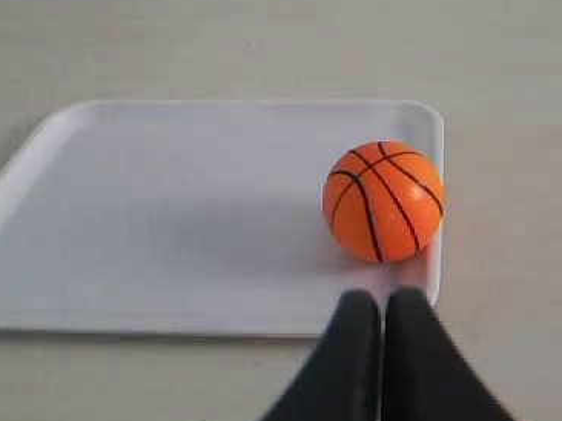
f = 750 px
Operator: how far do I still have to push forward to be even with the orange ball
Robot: About 8.5 in
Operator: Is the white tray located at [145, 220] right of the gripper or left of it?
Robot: Left
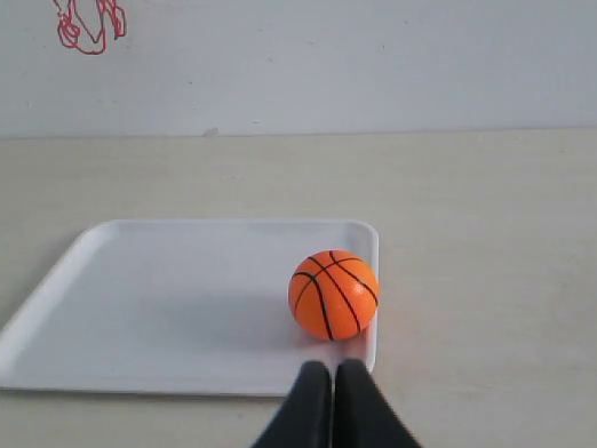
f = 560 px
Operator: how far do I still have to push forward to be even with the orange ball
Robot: About 8.5 in
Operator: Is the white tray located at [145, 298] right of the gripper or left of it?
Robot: Left
